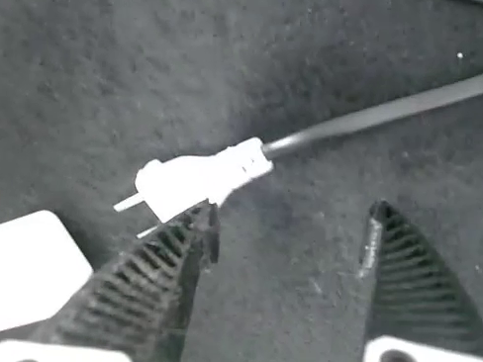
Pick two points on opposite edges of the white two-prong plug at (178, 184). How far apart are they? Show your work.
Real size ≈ 5.1 cm
Endpoints: (118, 203), (266, 158)
Size in pixels = √((266 − 118)² + (203 − 158)²) = 155 px
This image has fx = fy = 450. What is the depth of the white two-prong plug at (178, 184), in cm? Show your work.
Distance from the camera = focal length × real size / size in pixels = 450 × 5.1 / 155 = 14.8 cm
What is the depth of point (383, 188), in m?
0.135
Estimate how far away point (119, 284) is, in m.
0.093
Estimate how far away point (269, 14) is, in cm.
11.6
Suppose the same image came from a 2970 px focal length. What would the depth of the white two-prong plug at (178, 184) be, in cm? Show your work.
Distance from the camera = focal length × real size / size in pixels = 2970 × 5.1 / 155 = 97.7 cm
